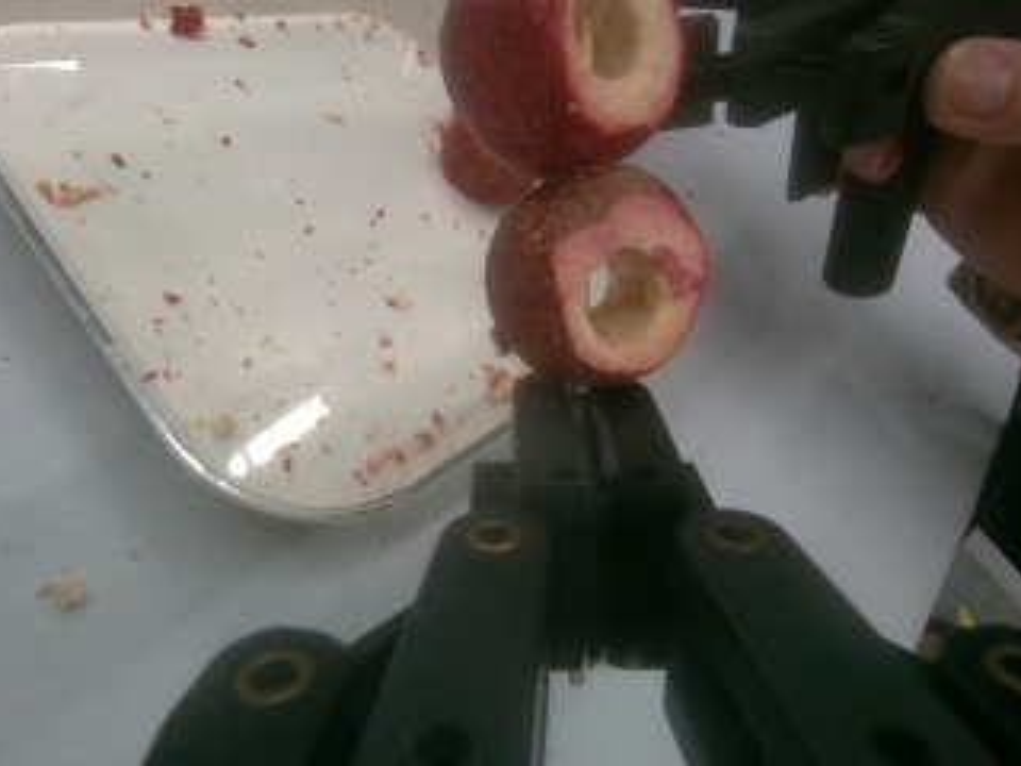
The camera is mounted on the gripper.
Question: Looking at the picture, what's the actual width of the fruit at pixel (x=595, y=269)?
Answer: Approximately 3.3 cm.

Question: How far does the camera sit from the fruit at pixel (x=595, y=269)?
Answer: Approximately 9.7 cm.

